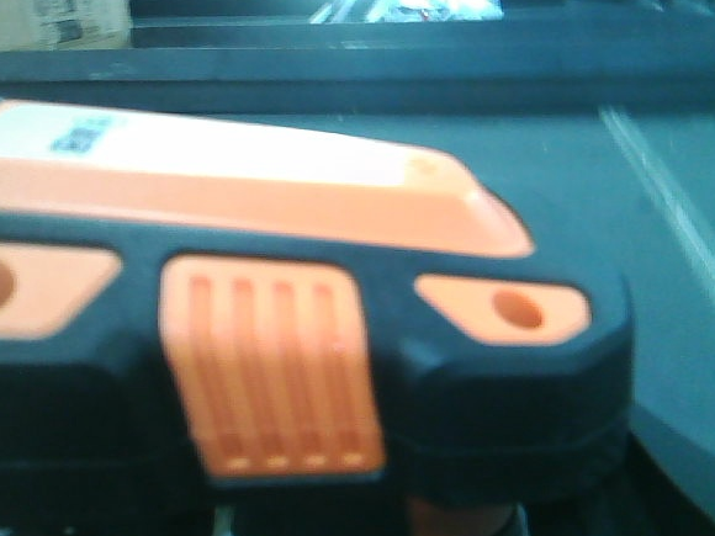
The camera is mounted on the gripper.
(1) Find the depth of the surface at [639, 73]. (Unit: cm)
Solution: 65.4 centimetres, roughly.
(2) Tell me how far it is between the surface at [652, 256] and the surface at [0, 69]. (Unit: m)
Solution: About 0.765 metres, straight-line.
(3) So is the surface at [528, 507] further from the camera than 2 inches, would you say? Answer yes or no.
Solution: yes
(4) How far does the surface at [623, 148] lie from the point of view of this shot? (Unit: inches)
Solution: 23.8 inches.
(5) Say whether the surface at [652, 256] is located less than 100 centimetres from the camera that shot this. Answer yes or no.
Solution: yes
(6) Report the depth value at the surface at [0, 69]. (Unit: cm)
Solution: I'd estimate 75.8 centimetres.
